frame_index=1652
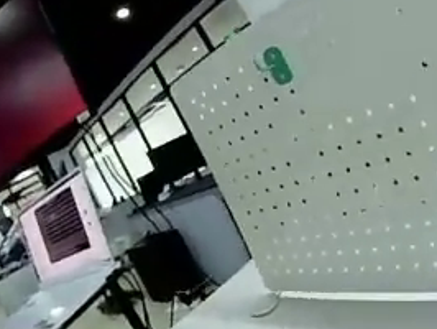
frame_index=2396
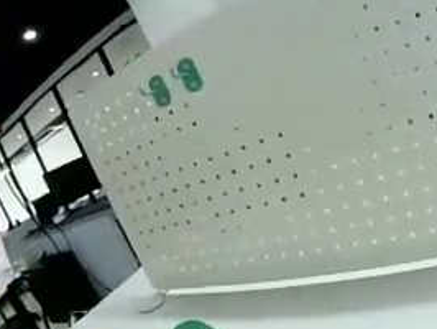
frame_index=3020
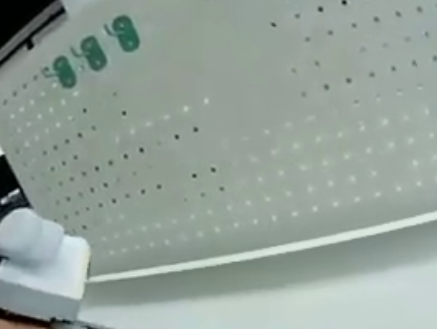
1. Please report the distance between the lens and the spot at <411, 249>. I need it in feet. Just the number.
1.1
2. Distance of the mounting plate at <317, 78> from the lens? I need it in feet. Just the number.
1.1
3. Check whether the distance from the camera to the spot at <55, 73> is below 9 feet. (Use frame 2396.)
no
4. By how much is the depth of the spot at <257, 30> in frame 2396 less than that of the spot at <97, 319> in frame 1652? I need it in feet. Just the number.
8.5
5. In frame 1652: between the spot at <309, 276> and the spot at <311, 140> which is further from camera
spot at <309, 276>
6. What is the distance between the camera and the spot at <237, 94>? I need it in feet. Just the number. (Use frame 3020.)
1.2
